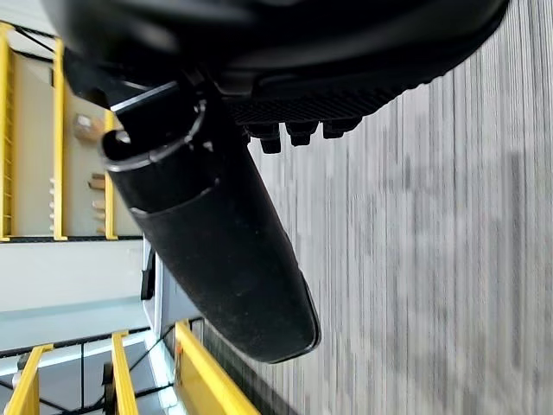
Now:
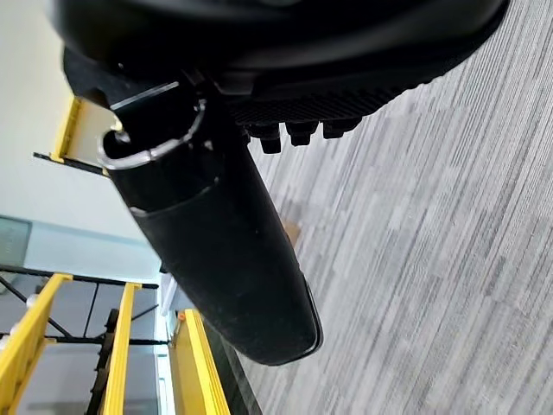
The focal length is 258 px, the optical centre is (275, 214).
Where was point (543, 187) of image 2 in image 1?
[415, 101]
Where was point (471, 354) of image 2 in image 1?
[412, 240]
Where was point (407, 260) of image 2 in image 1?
[349, 197]
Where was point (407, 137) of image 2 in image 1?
hidden
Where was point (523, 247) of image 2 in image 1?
[417, 147]
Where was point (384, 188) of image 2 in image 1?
[316, 151]
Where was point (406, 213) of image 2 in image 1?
[337, 163]
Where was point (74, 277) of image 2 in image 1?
[55, 345]
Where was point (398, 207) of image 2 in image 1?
[330, 160]
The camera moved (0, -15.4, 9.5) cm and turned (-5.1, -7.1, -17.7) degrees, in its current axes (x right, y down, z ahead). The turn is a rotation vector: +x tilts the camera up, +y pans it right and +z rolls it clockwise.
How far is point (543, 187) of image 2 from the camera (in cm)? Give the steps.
Match in image 1: (415, 101)
Lens distortion: small
Without the rotation = (415, 101) rotated by (5.1, 7.1, 17.7) degrees = (502, 122)
Parallax in y = 122 - 187 = -65 px
Pixels from centre = 122 - 214 = -92 px
Depth = (focal length * move down - pixels from centre * move ahead) / parallax = (258 * (-15.4) - (-92) * 9.5) / (-65) = (-3973.2 - (-874)) / (-65) = -3099.2 / (-65) = 47.7 cm
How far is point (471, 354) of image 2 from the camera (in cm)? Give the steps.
Match in image 1: (412, 240)
Lens distortion: small
Without the rotation = (412, 240) rotated by (5.1, 7.1, 17.7) degrees = (441, 266)
Parallax in y = 266 - 354 = -88 px
Pixels from centre = 266 - 214 = 52 px
Depth = (focal length * move down - pixels from centre * move ahead) / parallax = (258 * (-15.4) - 52 * 9.5) / (-88) = (-3973.2 - 494) / (-88) = -4467.2 / (-88) = 50.8 cm
